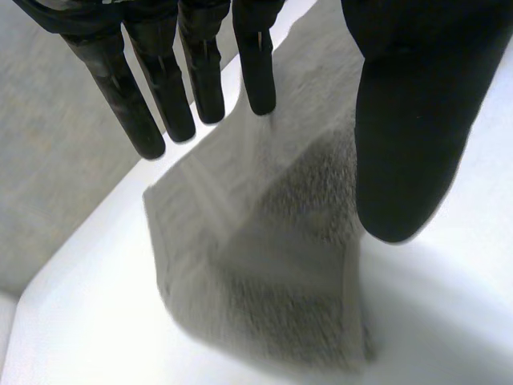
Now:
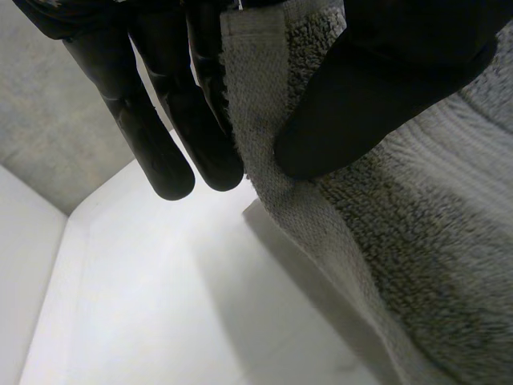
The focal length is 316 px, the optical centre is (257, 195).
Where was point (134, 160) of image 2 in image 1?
[79, 227]
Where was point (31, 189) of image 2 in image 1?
out of view
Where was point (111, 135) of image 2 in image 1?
[50, 207]
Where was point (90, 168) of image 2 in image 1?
[34, 245]
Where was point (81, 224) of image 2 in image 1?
[30, 308]
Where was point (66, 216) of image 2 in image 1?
[15, 301]
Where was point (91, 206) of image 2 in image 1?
[40, 285]
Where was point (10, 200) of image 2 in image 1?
out of view
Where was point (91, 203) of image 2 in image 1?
[40, 281]
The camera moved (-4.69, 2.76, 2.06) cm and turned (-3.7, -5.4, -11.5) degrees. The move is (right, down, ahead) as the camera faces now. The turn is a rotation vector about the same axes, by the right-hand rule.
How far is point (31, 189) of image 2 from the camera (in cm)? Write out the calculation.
In image 1: out of view, so can't triangulate
Depth ≈ 57.1 cm
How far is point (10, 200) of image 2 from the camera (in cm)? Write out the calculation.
In image 1: out of view, so can't triangulate
Depth ≈ 49.0 cm
